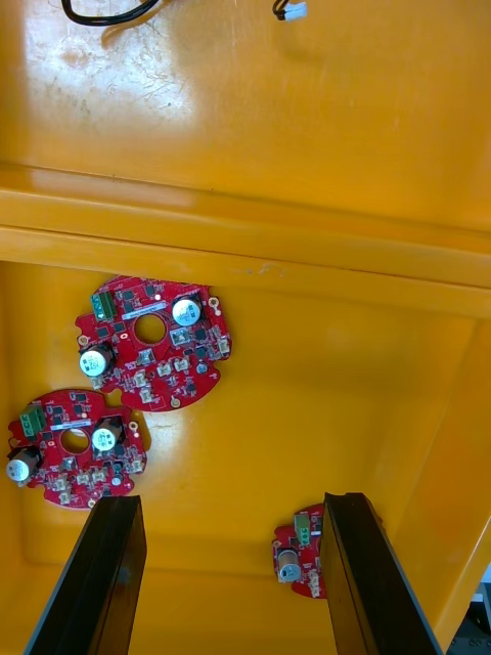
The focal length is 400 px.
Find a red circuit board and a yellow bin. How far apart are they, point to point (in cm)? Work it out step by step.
Red circuit board: pixel (61, 476), depth ≈ 27.8 cm
Yellow bin: pixel (340, 201), depth ≈ 23.1 cm
Gap across the image ≈ 25.4 cm
Depth gap = 27.8 - 23.1 = 4.7 cm
Distance = sqrt(gap across the image^2 + depth gap^2) = sqrt(25.4^2 + 4.7^2) = 25.8 cm
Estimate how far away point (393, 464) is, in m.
0.30
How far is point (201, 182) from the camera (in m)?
0.23
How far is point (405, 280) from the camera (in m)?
0.18
